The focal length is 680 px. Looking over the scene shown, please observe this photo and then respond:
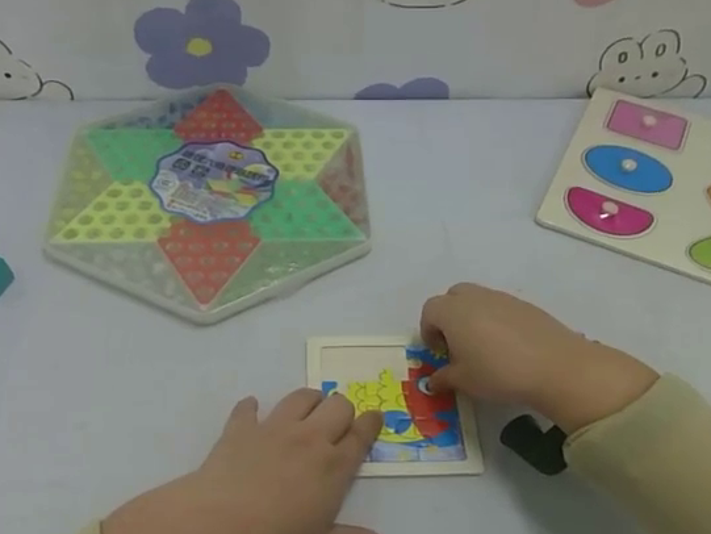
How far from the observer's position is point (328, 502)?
37.5 cm

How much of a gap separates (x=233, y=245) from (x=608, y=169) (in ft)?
1.12

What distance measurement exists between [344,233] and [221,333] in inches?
5.10

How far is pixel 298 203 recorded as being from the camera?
0.56 meters

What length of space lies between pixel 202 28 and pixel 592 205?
385 millimetres

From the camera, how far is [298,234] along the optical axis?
541 mm

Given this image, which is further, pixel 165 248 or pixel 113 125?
pixel 113 125

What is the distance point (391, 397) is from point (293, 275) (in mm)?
125

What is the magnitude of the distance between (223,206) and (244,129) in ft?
0.35

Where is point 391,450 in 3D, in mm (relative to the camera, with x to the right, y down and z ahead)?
(23, 130, 447)

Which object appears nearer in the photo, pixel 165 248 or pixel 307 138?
pixel 165 248

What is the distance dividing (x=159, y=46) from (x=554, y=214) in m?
0.39

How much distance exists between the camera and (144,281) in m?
0.51

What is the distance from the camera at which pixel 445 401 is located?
1.547ft

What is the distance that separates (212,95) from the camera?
64.9cm

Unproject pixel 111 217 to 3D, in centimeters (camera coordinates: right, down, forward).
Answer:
(-19.6, -4.4, 54.1)

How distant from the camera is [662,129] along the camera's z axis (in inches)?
25.96

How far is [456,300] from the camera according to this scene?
0.44 metres

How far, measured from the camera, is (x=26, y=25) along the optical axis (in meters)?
0.58

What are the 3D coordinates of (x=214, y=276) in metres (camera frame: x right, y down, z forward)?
(-0.106, 0.008, 0.512)
